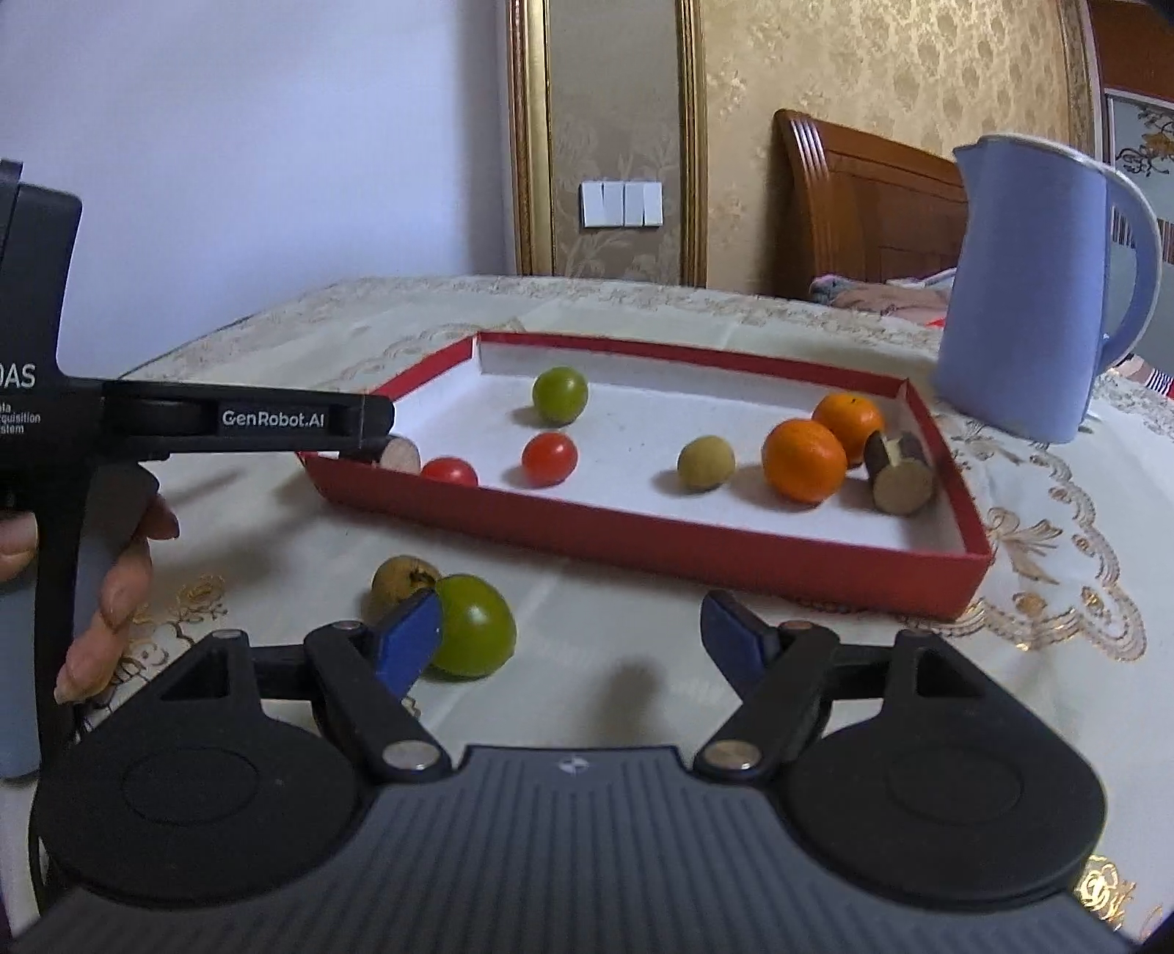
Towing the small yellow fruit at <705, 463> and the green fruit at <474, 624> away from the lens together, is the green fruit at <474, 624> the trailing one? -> yes
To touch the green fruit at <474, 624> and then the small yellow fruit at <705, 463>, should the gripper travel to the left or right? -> right
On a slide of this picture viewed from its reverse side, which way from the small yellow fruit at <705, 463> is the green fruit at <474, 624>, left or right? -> right
